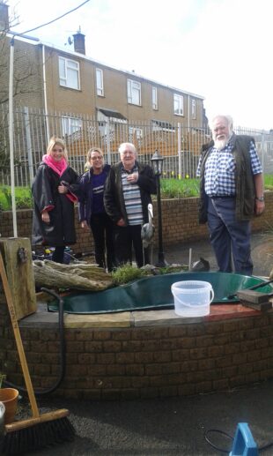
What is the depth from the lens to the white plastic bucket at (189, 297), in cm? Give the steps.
Edge pixels: (172, 295), (214, 295)
Actual size across the line of sight ≈ 29.1 cm
Size in the image = 214 - 172 = 42 px
Focal length ≈ 410 px
Depth = focal length * actual size / size in the image = 410 * 29.1 / 42 = 284.1 cm
